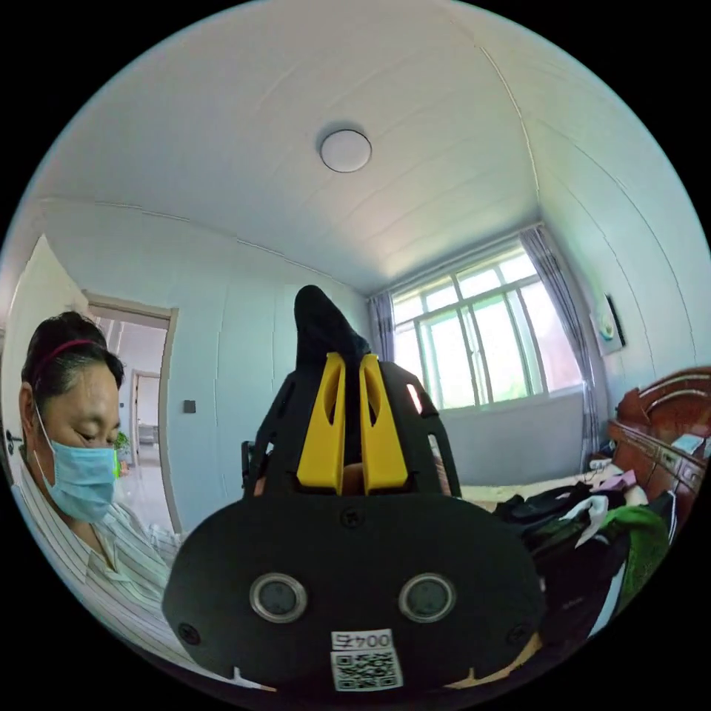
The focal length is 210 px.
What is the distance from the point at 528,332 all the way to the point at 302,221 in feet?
10.739

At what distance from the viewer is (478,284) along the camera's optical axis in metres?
2.811

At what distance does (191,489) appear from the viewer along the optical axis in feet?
4.222

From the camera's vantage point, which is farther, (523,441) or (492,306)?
(492,306)

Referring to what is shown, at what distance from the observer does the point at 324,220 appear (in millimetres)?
2254

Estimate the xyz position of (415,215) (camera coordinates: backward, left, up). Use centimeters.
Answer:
(-227.2, -77.3, 190.0)

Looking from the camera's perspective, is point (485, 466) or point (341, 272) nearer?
point (485, 466)

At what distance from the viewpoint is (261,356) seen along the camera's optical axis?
86.02 inches

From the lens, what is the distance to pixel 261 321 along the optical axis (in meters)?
2.284

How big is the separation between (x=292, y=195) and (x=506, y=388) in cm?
349.3

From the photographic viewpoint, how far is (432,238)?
104.59 inches

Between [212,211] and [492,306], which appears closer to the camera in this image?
[212,211]

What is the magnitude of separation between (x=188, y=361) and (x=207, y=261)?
1184 millimetres

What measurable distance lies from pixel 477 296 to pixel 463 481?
2632 millimetres

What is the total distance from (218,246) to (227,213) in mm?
428

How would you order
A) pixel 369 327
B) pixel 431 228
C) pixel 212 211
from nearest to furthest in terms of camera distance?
1. pixel 212 211
2. pixel 431 228
3. pixel 369 327

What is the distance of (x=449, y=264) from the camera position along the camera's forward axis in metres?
3.059

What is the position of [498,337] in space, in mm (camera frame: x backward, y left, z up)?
(-2469, -1980, 324)

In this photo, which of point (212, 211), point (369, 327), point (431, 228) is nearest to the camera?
point (212, 211)

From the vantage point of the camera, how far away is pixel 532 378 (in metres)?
2.029

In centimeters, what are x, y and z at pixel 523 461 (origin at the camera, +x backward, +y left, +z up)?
(-179.7, -198.1, -119.8)

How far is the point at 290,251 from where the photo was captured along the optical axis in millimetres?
2675

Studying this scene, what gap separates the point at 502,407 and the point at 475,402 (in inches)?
15.13
